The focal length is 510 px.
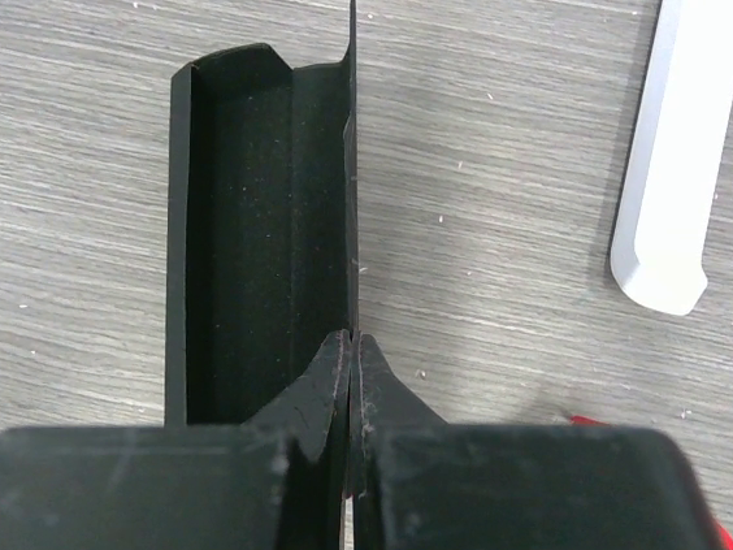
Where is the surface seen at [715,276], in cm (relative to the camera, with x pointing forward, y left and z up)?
(23.1, -15.7, -0.1)

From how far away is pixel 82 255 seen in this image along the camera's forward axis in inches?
9.27

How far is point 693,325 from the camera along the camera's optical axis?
0.229 m

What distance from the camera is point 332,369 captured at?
0.362 feet

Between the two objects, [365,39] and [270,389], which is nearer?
[270,389]

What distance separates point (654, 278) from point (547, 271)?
0.043 metres

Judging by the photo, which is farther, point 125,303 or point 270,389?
point 125,303

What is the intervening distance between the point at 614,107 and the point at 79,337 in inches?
10.63

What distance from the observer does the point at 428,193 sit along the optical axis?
23.6 centimetres

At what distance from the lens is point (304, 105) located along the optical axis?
0.723ft

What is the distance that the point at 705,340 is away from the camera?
0.228 m

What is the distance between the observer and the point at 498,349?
0.750ft

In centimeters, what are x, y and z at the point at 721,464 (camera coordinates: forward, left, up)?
(22.2, -15.6, -8.3)

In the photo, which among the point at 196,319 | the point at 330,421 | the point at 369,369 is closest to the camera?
the point at 330,421

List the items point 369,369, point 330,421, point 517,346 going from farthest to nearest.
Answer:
1. point 517,346
2. point 369,369
3. point 330,421

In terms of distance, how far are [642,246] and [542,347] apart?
0.194 feet

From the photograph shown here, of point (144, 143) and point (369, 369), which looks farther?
point (144, 143)

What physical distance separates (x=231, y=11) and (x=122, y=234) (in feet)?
0.393

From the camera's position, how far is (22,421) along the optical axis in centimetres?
22.8

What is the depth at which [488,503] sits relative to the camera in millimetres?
31

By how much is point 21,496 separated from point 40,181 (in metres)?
0.254

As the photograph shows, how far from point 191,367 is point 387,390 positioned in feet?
0.405

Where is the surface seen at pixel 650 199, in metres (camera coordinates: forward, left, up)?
(0.213, -0.118, 0.031)
